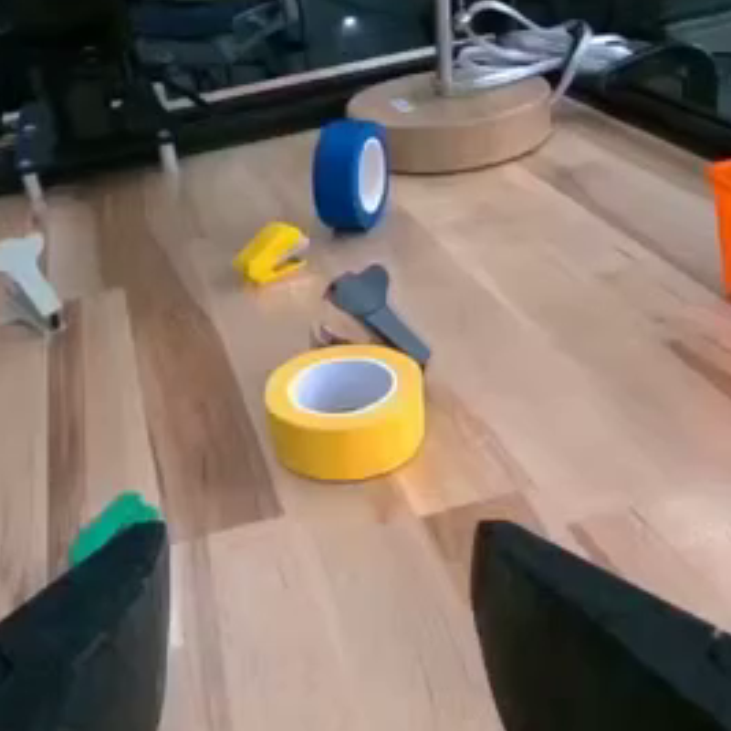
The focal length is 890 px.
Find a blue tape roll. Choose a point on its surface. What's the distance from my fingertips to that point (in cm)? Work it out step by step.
Where the fingertips would meet: pixel (340, 557), depth ~ 10.9 cm
Blue tape roll: pixel (351, 160), depth ~ 49.2 cm
Forward = object depth - fingertip depth = 49.2 - 10.9 = 38.3 cm
Right of the fingertips ~ 4.4 cm
Down from the fingertips ~ -15.4 cm
Distance = sqrt(forward**2 + right**2 + down**2) = sqrt(38.3**2 + 4.4**2 + (-15.4)**2) = 41.5 cm
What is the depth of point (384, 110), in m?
0.614
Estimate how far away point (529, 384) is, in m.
0.372
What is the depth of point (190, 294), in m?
0.493
